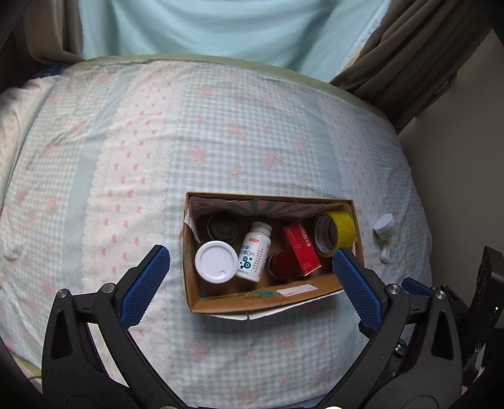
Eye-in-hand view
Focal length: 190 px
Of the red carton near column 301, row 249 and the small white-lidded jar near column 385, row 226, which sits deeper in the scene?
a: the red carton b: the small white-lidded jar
b
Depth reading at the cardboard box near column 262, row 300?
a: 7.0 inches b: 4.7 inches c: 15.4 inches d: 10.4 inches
d
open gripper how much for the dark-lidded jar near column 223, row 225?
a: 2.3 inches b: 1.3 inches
a
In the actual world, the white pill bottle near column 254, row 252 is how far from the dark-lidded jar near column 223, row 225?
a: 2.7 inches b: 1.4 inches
a
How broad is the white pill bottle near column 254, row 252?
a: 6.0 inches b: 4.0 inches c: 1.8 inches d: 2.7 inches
c
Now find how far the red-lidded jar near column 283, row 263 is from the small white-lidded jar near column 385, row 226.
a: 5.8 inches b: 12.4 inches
b
